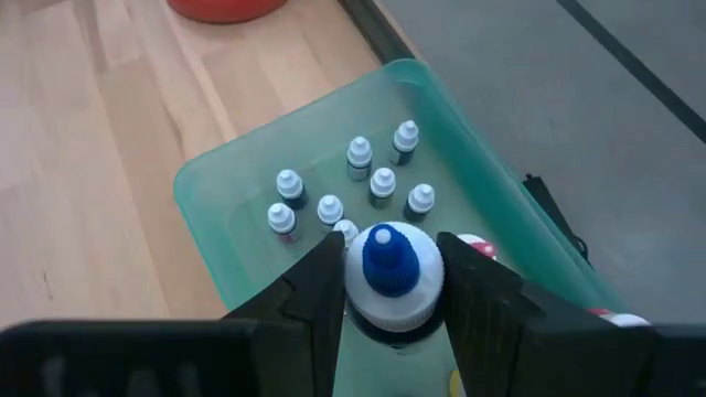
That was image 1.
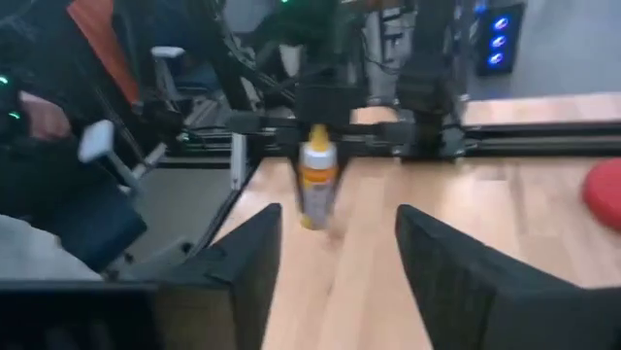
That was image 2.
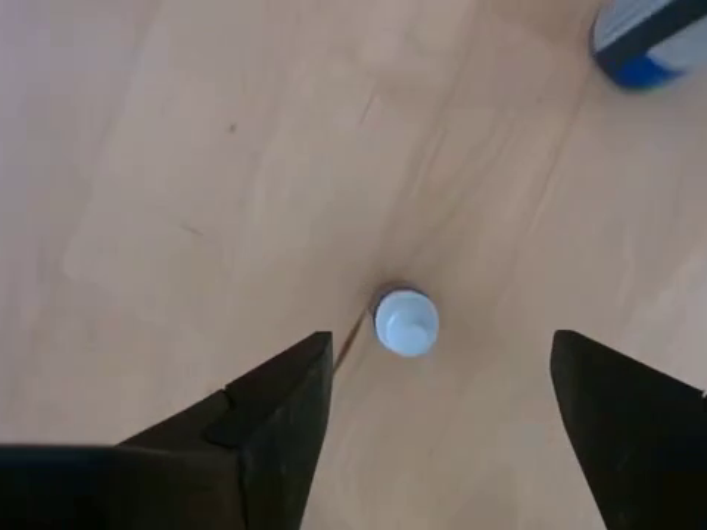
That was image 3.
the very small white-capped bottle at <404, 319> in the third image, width approx. 1.8 centimeters
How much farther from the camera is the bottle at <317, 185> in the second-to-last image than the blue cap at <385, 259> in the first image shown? 22.9 centimeters
